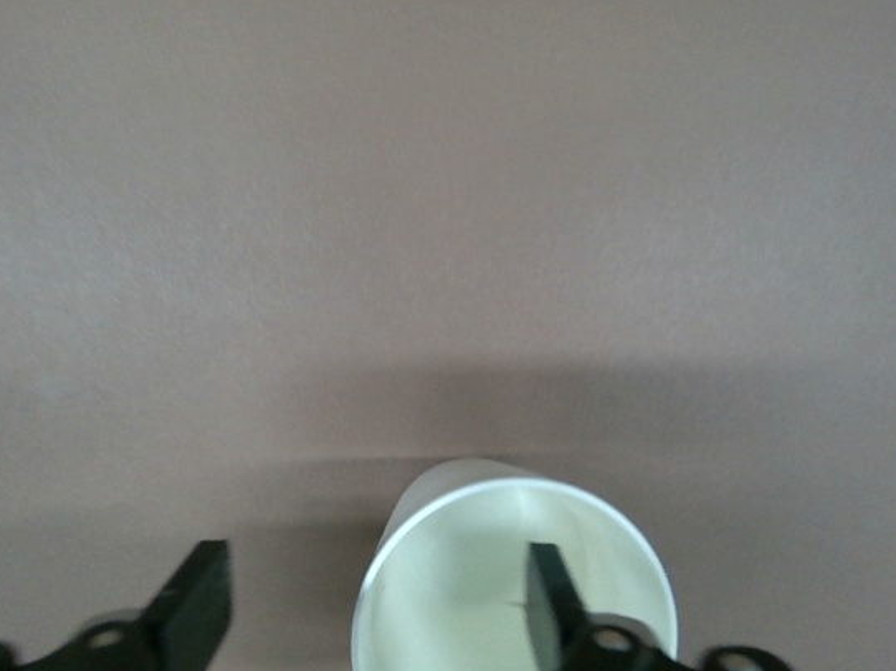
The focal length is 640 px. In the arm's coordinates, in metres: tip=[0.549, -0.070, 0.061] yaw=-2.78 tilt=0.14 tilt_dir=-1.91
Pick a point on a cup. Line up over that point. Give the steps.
Cup: at (442, 653)
Where the gripper would land: (376, 589)
Gap right in the picture ~ 0.021 m
Gap up in the picture ~ -0.034 m
Picture right, in the arm's axes = (cos(yaw), sin(yaw)) = (cos(-2.78), sin(-2.78)) = (-0.935, -0.354)
Picture up, in the arm's axes = (-sin(yaw), cos(yaw)) = (0.354, -0.935)
Move = gap right * picture right + gap up * picture up = 0.021 * (-0.935, -0.354) + (-0.034) * (0.354, -0.935) = (-0.032, 0.024) m
New position = tip + move = (0.549, -0.070) + (-0.032, 0.024) = (0.517, -0.046) m
Length of the move = sqrt((-0.032)**2 + 0.024**2) = 0.040 m
Lined up already (within 0.02 m)? 0.040 >= 0.02, so no
